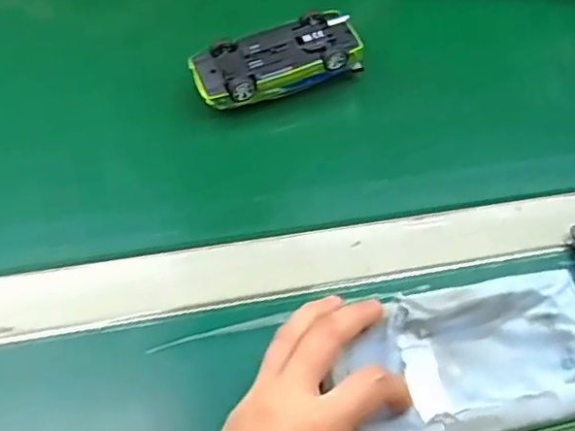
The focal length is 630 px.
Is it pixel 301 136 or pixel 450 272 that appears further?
pixel 301 136

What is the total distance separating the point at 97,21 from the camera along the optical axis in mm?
654

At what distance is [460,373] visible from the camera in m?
0.363

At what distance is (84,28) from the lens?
65.3cm

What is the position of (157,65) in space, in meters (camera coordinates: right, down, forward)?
(-0.140, -0.163, 0.684)

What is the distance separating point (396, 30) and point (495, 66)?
0.115 meters

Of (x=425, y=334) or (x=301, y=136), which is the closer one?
(x=425, y=334)

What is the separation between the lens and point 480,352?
0.368 meters

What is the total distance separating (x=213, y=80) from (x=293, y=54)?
0.064 meters

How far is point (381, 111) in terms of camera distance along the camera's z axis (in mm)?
711

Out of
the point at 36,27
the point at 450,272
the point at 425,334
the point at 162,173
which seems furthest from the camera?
the point at 162,173

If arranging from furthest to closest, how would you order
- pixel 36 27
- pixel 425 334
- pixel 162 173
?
1. pixel 162 173
2. pixel 36 27
3. pixel 425 334

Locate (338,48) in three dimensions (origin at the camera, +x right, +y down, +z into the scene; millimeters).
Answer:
(40, -131, 480)

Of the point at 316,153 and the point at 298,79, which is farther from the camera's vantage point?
the point at 316,153

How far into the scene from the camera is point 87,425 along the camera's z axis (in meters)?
0.365

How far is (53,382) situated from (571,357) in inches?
11.20

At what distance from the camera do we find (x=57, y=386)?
37.2cm

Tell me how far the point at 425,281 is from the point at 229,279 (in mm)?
125

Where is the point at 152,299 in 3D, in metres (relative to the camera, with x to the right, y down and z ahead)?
(-0.082, 0.050, 0.412)

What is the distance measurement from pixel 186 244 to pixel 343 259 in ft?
1.163

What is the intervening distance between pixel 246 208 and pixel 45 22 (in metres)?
0.288

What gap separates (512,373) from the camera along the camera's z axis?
362 millimetres

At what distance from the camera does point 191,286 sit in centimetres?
41.6
